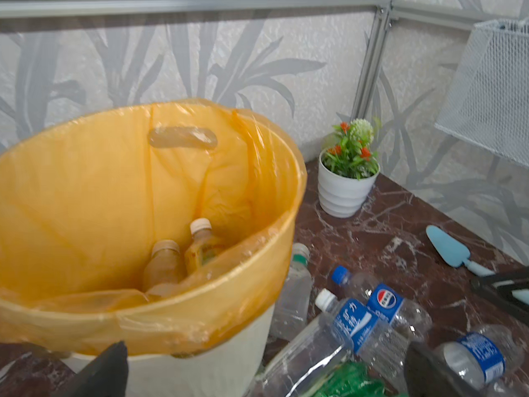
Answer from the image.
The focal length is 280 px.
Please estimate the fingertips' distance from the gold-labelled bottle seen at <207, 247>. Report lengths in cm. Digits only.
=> 30.2
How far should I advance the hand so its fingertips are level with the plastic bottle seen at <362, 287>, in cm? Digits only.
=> 28.1
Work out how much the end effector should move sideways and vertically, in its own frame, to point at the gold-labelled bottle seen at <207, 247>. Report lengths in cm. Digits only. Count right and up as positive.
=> (-7.6, -13.9)
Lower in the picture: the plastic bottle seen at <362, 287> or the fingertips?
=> the fingertips
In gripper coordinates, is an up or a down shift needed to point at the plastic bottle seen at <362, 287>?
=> down
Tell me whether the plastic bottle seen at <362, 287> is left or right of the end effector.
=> right
